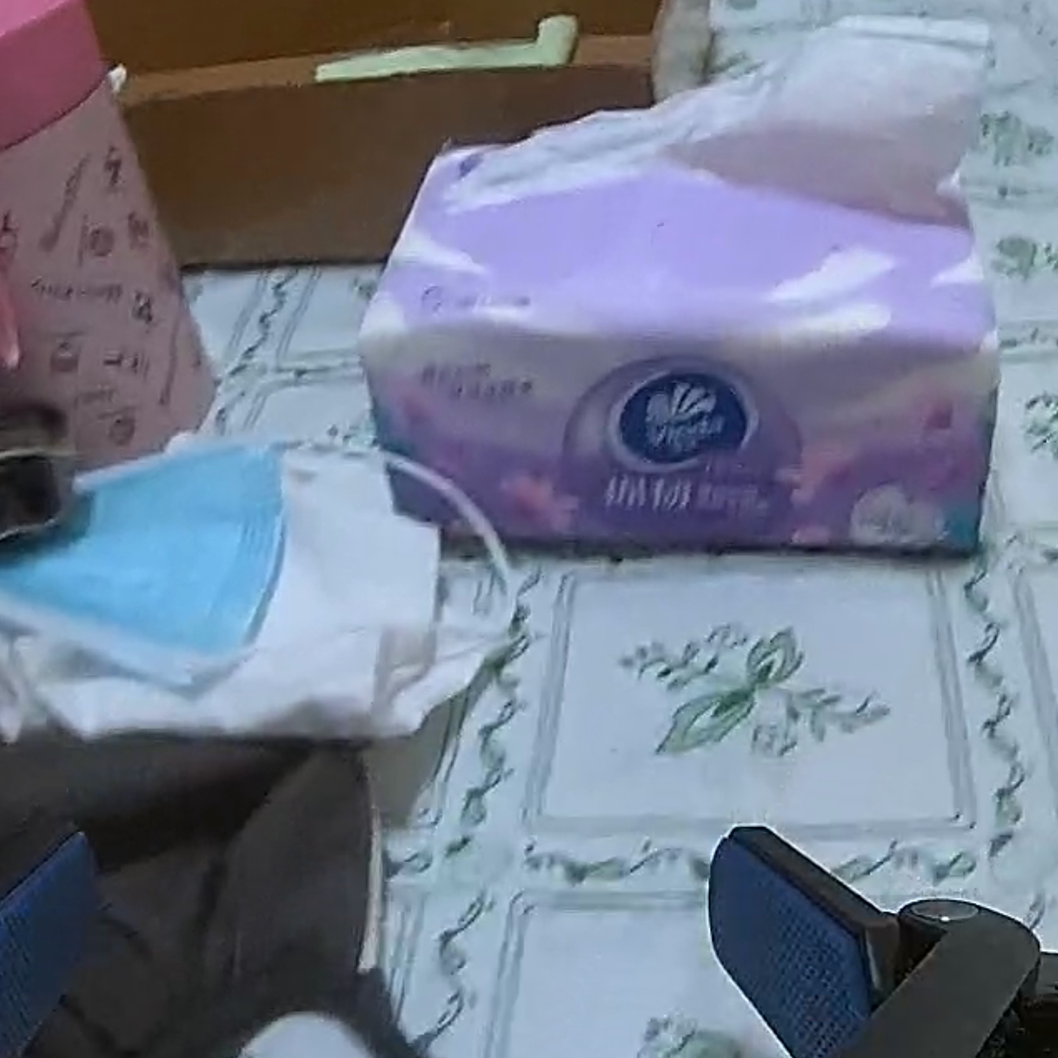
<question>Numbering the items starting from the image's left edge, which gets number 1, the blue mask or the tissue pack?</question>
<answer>The blue mask.</answer>
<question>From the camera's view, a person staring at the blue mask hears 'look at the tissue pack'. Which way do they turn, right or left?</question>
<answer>Right.</answer>
